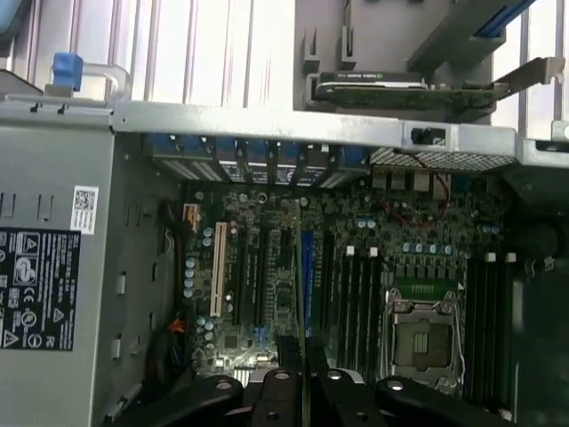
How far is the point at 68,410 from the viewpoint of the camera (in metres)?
0.184

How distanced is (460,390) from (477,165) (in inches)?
8.46

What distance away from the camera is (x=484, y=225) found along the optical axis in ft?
1.120

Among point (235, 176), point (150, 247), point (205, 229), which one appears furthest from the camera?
point (205, 229)

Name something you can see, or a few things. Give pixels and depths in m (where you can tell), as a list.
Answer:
- socket (426,342): 0.336 m
- ram (300,303)

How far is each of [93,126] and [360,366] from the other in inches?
11.69

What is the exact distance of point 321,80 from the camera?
29.1 cm

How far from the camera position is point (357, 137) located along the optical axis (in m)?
0.192

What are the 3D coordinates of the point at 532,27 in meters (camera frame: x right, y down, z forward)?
(0.274, -0.210, 0.382)

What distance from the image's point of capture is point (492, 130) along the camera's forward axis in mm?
195

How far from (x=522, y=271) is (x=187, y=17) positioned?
42.4 cm

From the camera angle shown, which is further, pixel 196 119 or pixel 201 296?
pixel 201 296

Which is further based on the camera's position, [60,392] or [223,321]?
[223,321]

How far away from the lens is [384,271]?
1.114 ft

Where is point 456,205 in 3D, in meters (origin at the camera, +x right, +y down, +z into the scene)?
(0.172, -0.012, 0.346)

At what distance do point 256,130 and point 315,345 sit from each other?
0.113 metres

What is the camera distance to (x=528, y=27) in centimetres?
38.2

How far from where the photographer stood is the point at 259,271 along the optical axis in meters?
0.327
